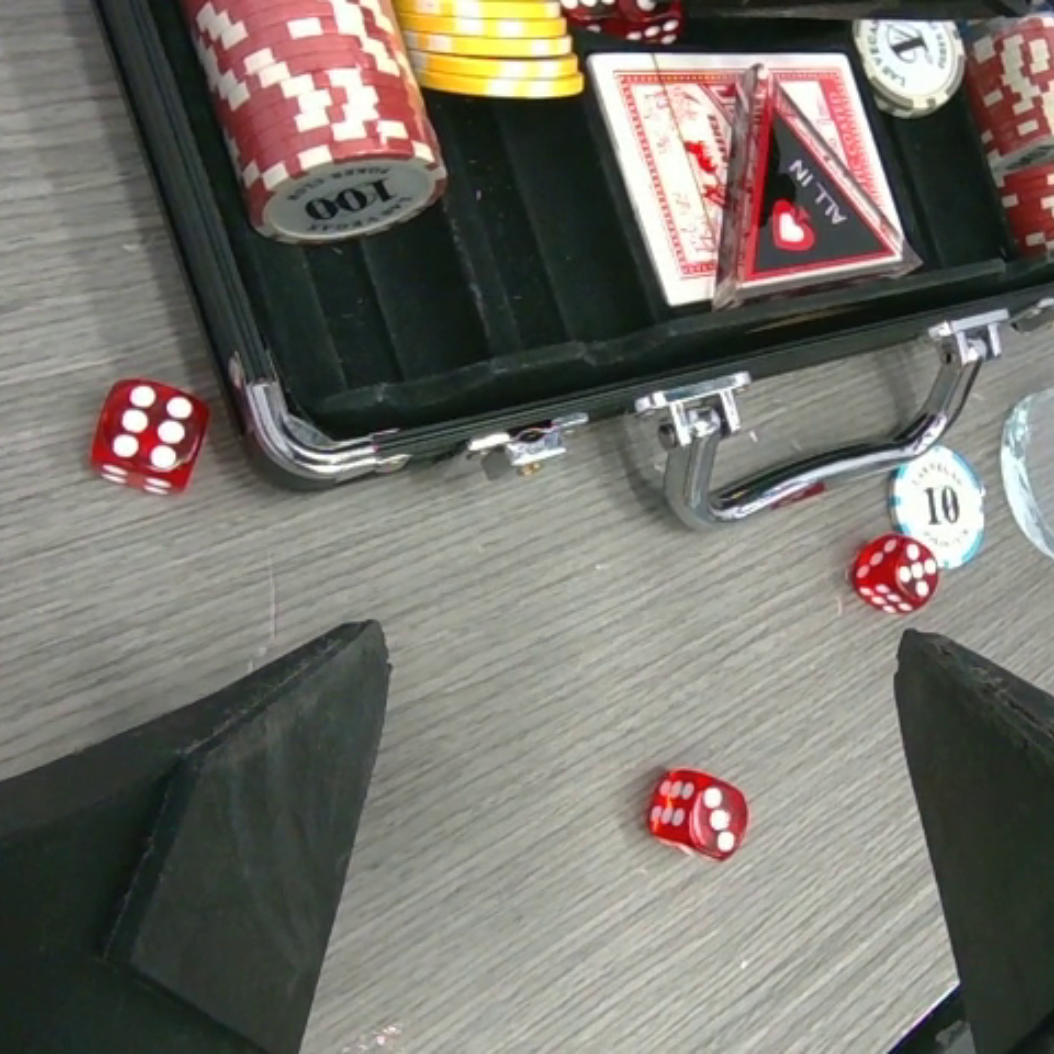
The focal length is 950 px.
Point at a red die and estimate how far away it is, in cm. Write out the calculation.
Location: (152, 418)
Edges: (132, 485), (166, 385)
Apparent size = sqrt((166 - 132)^2 + (485 - 385)^2) = 106 px
Actual size: about 2.0 cm
Distance = focal length * actual size / apparent size = 950 * 2.0 / 106 = 17.9 cm
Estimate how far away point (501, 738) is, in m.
0.220
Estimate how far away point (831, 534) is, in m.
0.281
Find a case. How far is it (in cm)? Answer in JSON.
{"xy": [457, 334], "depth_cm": 21.5}
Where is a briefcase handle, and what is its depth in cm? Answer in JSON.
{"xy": [697, 407], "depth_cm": 22.6}
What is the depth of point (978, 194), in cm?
30.8
